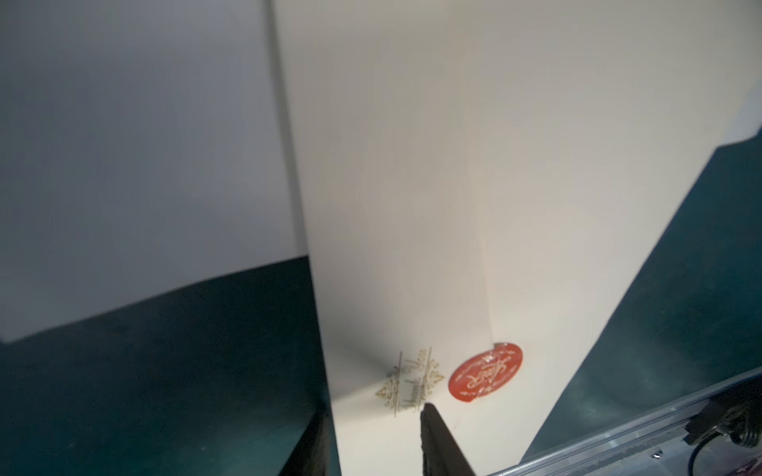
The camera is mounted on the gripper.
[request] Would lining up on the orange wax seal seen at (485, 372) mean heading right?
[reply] Yes
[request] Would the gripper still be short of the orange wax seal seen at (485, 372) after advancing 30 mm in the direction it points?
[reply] No
